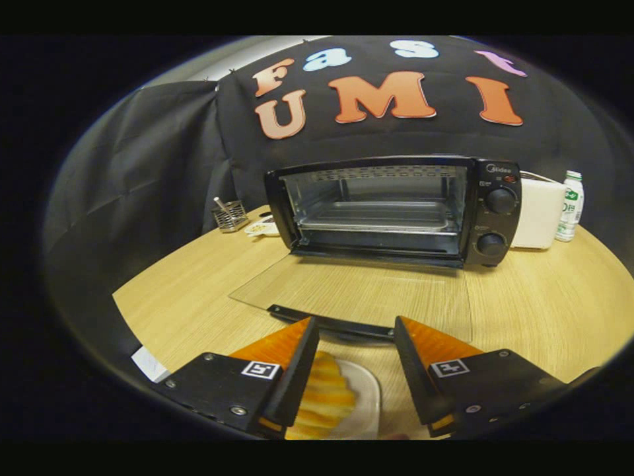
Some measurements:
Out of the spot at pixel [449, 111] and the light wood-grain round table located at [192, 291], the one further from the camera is the spot at pixel [449, 111].
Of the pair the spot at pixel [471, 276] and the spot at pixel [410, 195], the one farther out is the spot at pixel [410, 195].
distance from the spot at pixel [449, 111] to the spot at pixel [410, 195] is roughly 0.508 m
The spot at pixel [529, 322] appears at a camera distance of 0.134 m.
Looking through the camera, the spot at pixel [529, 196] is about 0.205 m away.
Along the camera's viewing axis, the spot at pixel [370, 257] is 0.312 m out.
